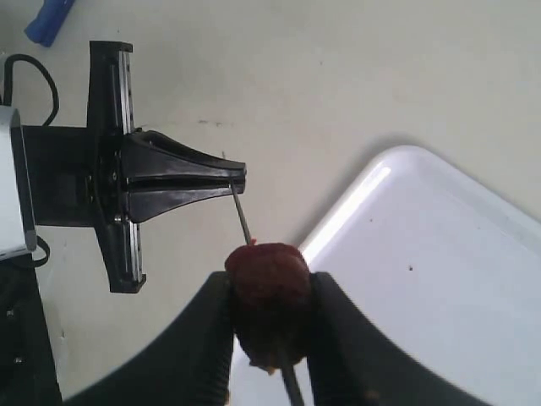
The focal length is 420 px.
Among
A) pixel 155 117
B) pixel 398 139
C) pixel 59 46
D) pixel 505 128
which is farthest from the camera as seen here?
pixel 59 46

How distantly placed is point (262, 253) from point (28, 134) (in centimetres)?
20.2

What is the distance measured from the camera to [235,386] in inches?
13.46

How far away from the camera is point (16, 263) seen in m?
0.586

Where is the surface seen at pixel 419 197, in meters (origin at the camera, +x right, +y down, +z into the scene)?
(0.105, 0.008, 0.292)

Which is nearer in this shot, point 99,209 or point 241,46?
point 99,209

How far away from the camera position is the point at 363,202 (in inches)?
12.39

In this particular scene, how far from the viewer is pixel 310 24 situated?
400mm

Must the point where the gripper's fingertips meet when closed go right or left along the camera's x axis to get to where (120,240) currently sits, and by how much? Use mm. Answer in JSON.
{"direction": "left", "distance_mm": 93}

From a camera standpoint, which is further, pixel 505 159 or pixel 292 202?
pixel 292 202

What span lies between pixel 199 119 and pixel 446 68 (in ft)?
0.849

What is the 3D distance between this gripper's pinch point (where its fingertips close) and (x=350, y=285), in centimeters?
19.9

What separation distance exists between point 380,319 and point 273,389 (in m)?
0.103

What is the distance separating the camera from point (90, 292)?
500 mm

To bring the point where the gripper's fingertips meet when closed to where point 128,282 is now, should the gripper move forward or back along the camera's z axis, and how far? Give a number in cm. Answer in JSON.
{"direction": "forward", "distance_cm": 14.8}

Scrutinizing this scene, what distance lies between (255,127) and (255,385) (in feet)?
0.748

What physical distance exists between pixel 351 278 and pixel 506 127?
0.146 m

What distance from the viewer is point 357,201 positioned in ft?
1.034

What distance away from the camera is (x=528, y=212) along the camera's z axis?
25.5 centimetres

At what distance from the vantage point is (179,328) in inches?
3.35

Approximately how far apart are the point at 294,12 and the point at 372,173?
0.665 ft

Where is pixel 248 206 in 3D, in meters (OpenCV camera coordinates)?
(-0.019, 0.019, 0.385)

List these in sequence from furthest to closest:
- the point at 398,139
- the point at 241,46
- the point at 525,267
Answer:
the point at 241,46
the point at 398,139
the point at 525,267

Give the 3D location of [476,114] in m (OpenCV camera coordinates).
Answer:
(0.141, -0.049, 0.287)

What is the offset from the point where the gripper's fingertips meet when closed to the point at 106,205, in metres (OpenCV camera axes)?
(-0.100, -0.020, 0.137)

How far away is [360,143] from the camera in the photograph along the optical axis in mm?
332

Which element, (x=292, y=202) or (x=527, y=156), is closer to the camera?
(x=527, y=156)
